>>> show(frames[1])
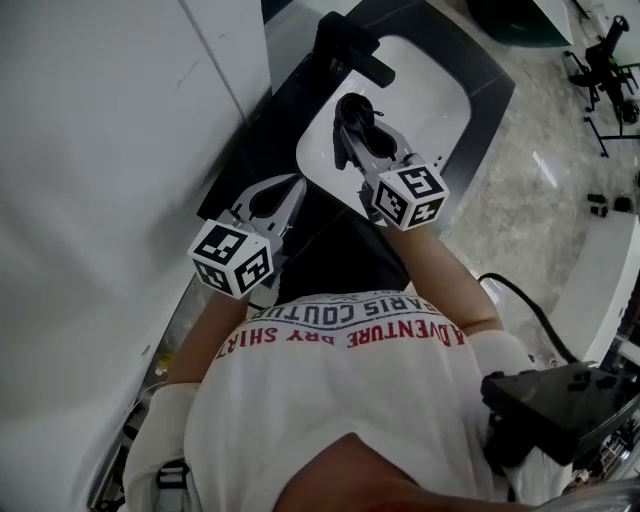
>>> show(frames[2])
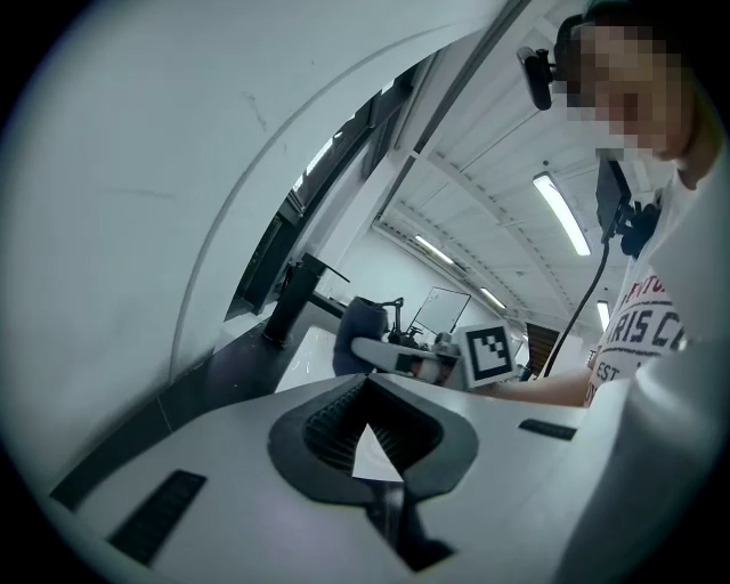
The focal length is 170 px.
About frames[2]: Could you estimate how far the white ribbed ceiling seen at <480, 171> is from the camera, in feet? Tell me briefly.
Approximately 5.5 ft.
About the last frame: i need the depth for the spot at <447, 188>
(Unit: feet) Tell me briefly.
Maybe 7.8 ft.
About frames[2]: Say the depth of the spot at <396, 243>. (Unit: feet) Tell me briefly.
14.3 ft or so.
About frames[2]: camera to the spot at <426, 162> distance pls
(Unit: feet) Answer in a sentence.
The spot at <426, 162> sits about 6.2 ft away.
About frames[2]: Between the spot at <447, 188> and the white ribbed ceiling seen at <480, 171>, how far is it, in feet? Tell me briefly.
About 2.3 ft, straight-line.
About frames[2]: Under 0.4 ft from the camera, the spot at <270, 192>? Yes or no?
No.
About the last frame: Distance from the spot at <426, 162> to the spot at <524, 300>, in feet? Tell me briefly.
About 15.4 ft apart.
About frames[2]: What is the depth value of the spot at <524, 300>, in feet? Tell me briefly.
About 12.8 ft from the camera.
